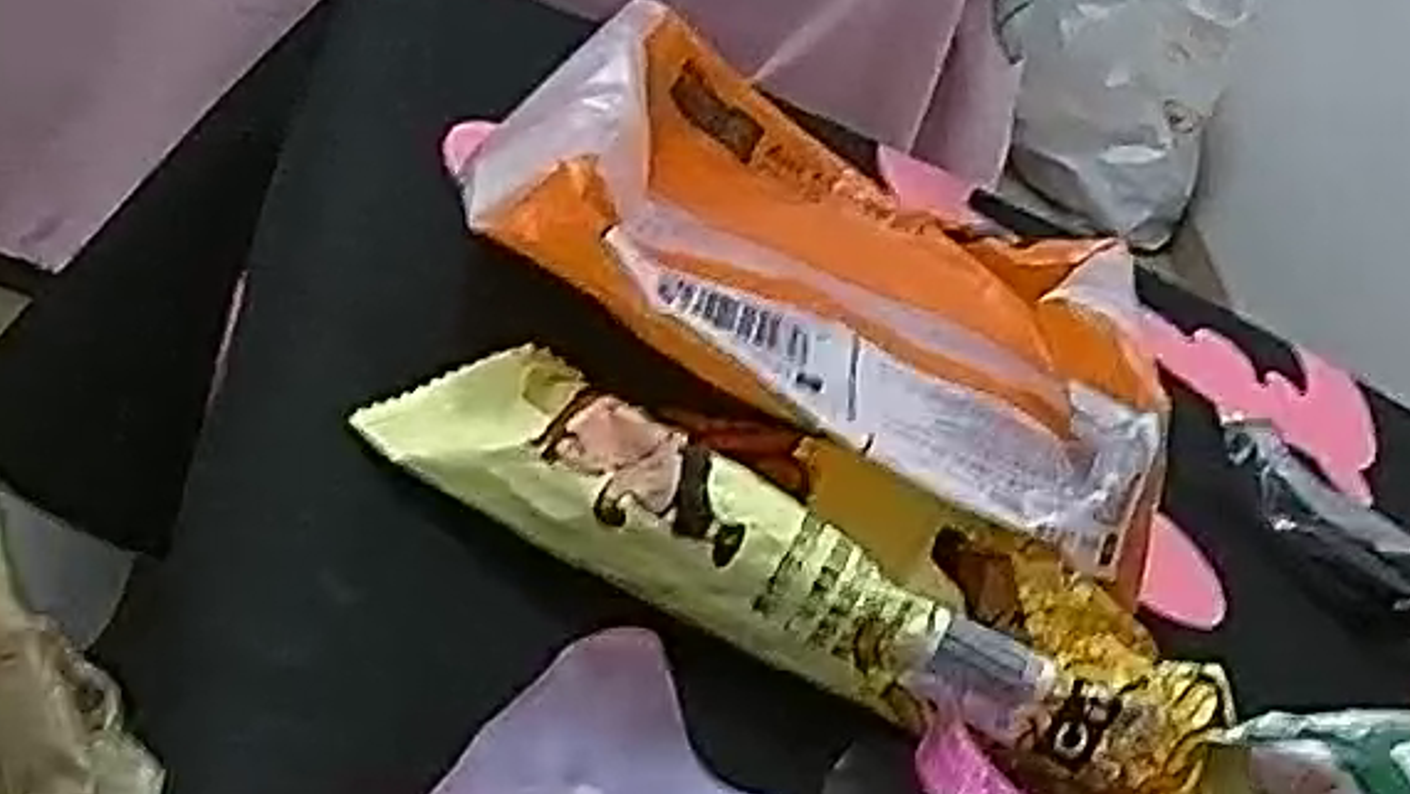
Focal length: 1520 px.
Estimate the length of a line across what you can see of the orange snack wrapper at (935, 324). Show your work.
Physical span ≈ 13.1 cm
Endpoints: (519, 108), (1167, 445)
Span in pixels = √((1167 - 519)² + (445 - 108)²) = 730 px
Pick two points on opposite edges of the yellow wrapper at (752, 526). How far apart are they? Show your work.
Physical span ≈ 14.0 cm
Endpoints: (463, 369), (1211, 776)
Span in pixels = √((1211 - 463)² + (776 - 369)²) = 852 px
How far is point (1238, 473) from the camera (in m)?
0.396
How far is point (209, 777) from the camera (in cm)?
17.8
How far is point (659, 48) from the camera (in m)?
0.298
